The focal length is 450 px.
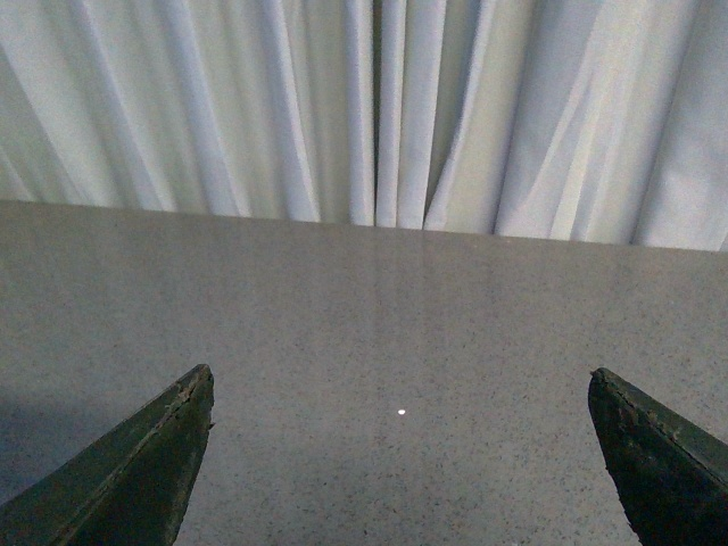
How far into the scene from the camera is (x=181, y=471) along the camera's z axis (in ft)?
0.276

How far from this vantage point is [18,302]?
0.549 meters

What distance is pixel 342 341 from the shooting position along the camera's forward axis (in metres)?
0.470

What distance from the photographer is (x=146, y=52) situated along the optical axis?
636 mm

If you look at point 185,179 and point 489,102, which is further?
point 185,179

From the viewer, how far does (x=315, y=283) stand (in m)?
0.566

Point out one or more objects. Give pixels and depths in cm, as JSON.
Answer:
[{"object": "bare speckled tabletop", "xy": [375, 331], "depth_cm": 48.1}]

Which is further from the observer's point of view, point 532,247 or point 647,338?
point 532,247

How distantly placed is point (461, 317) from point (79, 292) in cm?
47.0

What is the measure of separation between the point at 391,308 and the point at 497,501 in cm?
23.9

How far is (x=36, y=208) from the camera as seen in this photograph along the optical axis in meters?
0.788

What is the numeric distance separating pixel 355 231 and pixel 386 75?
226mm

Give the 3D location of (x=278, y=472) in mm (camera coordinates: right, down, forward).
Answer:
(-66, 149, 346)

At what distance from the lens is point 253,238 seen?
0.685m

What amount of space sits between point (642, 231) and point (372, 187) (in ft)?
1.214

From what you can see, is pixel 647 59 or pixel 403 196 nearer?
pixel 647 59

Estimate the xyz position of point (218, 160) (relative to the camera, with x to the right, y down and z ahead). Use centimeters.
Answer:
(-22.3, -18.0, 69.2)

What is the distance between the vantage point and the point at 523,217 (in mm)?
613
